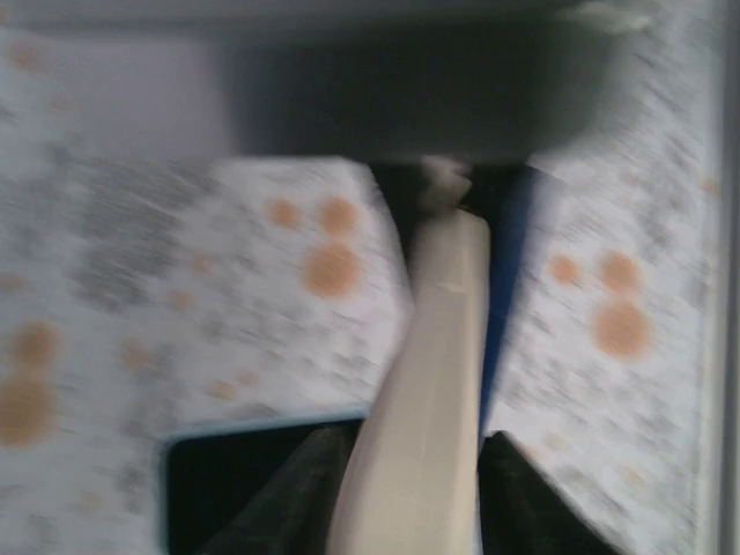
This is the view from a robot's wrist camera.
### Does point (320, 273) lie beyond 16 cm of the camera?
yes

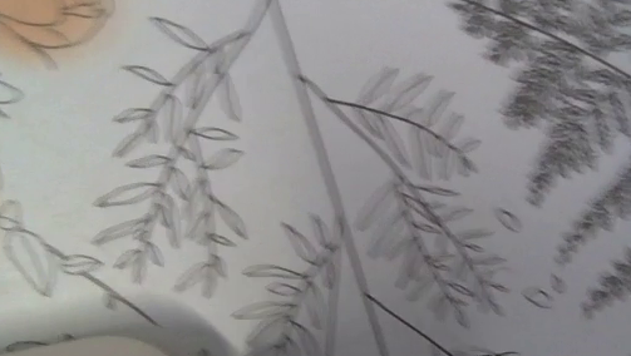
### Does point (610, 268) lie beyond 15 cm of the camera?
no

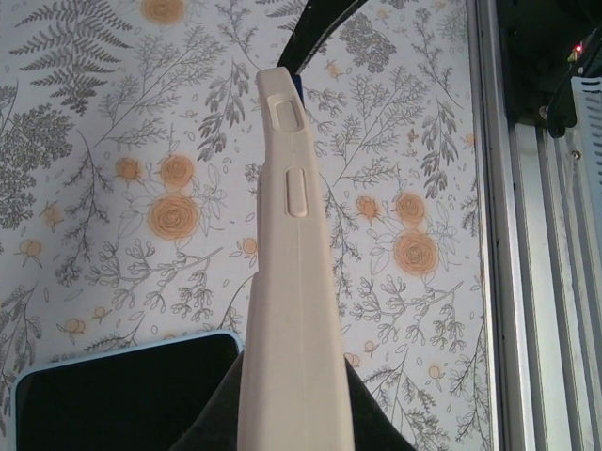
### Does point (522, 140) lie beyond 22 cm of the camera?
yes

